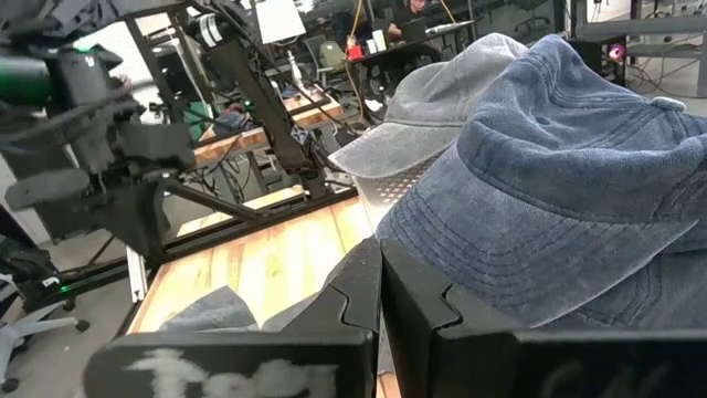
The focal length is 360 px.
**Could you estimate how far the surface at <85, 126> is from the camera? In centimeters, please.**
About 31.9 centimeters.

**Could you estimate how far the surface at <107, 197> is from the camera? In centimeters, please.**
About 33.9 centimeters.

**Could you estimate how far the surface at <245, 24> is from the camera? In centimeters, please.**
About 56.5 centimeters.

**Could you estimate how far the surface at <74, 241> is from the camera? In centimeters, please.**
About 356.6 centimeters.

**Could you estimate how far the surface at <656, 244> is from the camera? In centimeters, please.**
About 17.3 centimeters.

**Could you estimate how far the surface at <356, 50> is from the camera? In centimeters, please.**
About 388.7 centimeters.

